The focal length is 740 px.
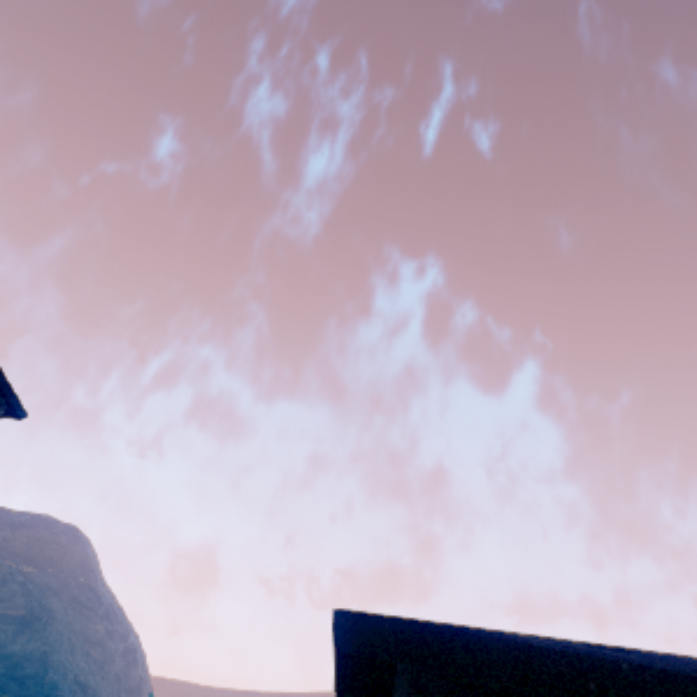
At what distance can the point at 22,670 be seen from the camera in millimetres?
63228

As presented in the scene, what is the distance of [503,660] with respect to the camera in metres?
2.25

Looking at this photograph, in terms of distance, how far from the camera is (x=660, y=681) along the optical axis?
221 cm

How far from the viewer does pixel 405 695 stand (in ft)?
7.84

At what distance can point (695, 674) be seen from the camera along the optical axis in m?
2.24

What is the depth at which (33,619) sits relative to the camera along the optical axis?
224 feet

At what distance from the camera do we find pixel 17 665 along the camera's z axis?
2502 inches
